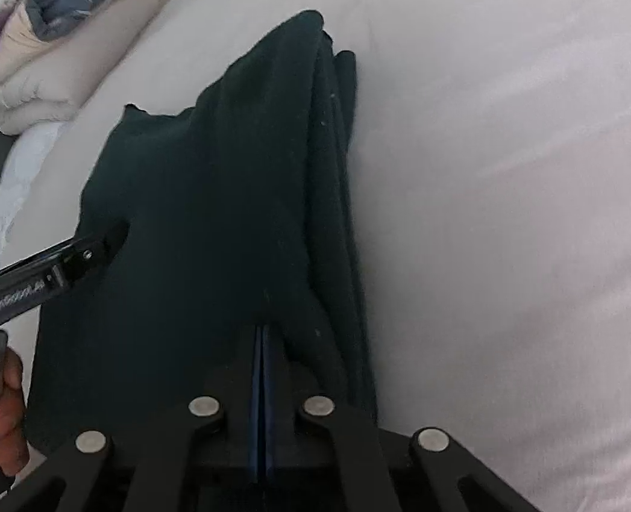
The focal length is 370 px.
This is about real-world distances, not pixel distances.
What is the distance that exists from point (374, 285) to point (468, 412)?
55mm

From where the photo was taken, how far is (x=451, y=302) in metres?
0.109

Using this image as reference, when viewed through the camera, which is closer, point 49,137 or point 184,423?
point 184,423

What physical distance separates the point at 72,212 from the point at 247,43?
31.3 cm

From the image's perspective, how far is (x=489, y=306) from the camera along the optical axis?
101 millimetres

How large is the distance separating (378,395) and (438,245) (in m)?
0.052

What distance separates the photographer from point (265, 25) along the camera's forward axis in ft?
1.043

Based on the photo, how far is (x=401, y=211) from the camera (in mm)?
135

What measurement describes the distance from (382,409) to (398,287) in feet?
0.131

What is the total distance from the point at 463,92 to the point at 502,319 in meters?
0.099

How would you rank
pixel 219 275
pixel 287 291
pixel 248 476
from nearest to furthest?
pixel 248 476
pixel 287 291
pixel 219 275

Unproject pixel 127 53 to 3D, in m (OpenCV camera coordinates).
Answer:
(-0.612, -0.681, 0.995)

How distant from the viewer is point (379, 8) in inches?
8.36

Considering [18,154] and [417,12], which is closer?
[417,12]

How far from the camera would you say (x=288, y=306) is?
0.381ft

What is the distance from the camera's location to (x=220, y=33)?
15.66 inches

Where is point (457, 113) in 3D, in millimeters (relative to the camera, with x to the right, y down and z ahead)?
(60, -58, 139)

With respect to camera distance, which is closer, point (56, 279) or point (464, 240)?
point (464, 240)

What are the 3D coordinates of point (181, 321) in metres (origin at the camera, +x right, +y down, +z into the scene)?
(-0.056, 0.028, 0.148)

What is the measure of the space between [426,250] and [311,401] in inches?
2.60

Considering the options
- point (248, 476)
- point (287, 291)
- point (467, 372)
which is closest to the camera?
point (248, 476)

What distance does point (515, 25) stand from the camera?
0.455 ft

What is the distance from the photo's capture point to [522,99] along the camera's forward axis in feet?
0.401
